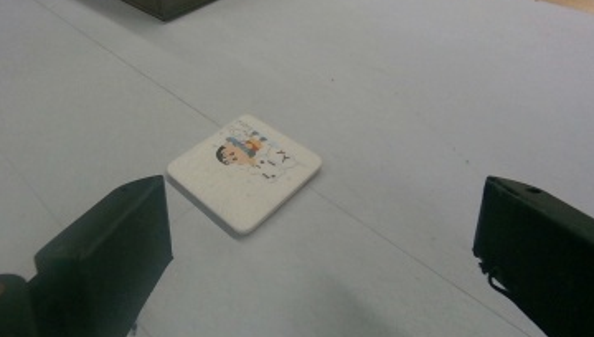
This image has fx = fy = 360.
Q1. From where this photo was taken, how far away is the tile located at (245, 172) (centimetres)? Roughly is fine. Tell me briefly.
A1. Seen from the camera, the tile located at (245, 172) lies at a depth of 17 cm.

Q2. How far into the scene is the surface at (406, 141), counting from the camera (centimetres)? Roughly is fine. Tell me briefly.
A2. In camera coordinates, the surface at (406, 141) has a depth of 20 cm.

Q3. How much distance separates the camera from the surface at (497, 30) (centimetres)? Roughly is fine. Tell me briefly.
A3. In this image, the depth of the surface at (497, 30) is roughly 28 cm.

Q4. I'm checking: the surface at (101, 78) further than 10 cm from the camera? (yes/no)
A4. Yes.

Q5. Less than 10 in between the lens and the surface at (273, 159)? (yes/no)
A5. Yes.

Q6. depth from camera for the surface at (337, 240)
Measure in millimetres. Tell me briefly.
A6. From the lens, the surface at (337, 240) is about 158 mm away.

